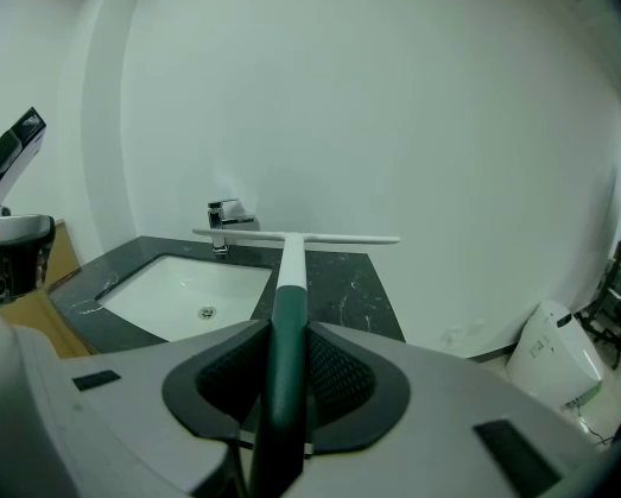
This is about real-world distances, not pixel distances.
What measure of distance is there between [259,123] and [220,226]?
34.8cm

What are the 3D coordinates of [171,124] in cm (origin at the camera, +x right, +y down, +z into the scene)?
(-49.6, -44.5, 44.5)

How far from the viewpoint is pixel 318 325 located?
0.102 m

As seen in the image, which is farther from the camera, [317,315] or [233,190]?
[233,190]

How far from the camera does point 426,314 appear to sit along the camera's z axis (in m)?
0.703

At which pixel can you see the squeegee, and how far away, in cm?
(290,277), 13.0 cm

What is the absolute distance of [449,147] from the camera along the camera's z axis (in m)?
0.445

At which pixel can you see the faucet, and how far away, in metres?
(221, 220), 0.521 metres

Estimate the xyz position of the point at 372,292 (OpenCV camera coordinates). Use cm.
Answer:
(14.6, 10.5, 41.6)

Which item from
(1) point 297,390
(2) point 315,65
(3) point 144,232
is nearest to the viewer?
(1) point 297,390

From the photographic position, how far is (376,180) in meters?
0.506

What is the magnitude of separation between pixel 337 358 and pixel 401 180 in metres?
0.564

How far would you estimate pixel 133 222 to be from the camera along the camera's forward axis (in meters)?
0.617

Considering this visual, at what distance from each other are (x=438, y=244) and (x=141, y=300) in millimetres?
914

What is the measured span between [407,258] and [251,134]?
2.175ft

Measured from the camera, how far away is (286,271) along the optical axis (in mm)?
134

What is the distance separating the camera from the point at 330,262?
0.546 meters

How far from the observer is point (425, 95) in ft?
1.266

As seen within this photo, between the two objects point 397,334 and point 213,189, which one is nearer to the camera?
point 397,334
